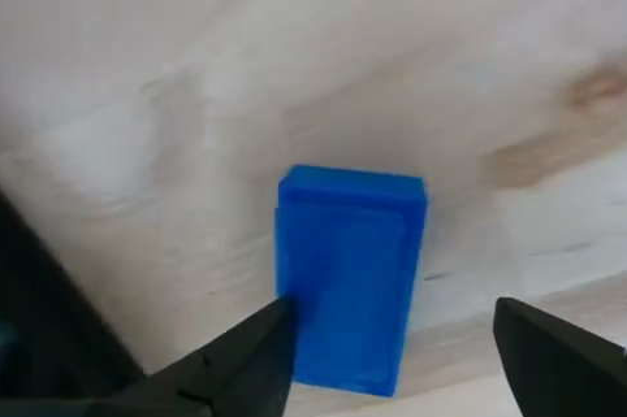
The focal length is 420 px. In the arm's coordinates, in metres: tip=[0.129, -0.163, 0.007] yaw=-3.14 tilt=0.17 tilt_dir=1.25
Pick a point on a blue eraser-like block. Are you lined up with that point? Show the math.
Blue eraser-like block: at (349, 273)
Where the gripper would land: (393, 312)
Offset right in the picture ≈ -0.011 m
Offset up in the picture ≈ 0.012 m
Picture right, in the arm's axes = (cos(yaw), sin(yaw)) = (cos(-3.14), sin(-3.14)) = (-1.000, -0.002)
Picture up, in the arm's axes = (-sin(yaw), cos(yaw)) = (0.002, -1.000)
Move = offset right * picture right + offset up * picture up = -0.011 * (-1.000, -0.002) + 0.012 * (0.002, -1.000) = (0.011, -0.012) m
New position = tip + move = (0.129, -0.163) + (0.011, -0.012) = (0.140, -0.175) m
Distance to move = sqrt(0.011^2 + (-0.012)^2) = 0.016 m
Lined up (within 0.02 m)? 0.016 < 0.02, so yes
